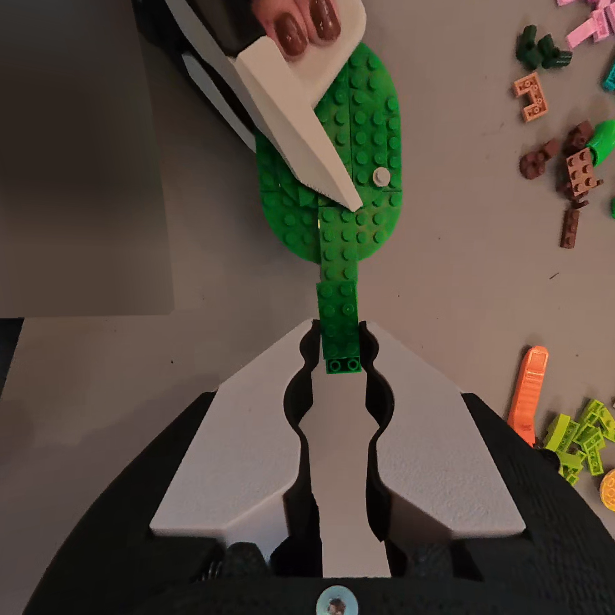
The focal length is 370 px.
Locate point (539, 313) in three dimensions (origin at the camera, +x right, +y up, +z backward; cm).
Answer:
(15.7, -0.6, -23.3)

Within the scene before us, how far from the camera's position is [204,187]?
21.9 centimetres

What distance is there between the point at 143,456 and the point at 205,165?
179 millimetres

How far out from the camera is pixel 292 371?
0.102 metres

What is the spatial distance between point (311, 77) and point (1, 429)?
230mm

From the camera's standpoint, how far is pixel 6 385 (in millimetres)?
206

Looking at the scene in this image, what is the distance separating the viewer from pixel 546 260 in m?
0.235

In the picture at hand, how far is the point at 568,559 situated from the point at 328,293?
11.6 cm

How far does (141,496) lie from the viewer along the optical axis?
6.8 cm

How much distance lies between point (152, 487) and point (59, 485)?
0.185m

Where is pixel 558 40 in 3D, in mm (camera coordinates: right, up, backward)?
(159, 163, -240)

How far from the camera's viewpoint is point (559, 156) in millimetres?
238

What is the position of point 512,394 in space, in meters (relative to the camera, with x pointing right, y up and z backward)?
(0.140, -0.061, -0.230)

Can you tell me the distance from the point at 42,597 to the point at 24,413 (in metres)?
0.190

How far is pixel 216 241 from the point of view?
21.9 centimetres

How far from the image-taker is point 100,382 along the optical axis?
0.210m

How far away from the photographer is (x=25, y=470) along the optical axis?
20.5 centimetres

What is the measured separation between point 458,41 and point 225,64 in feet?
0.550
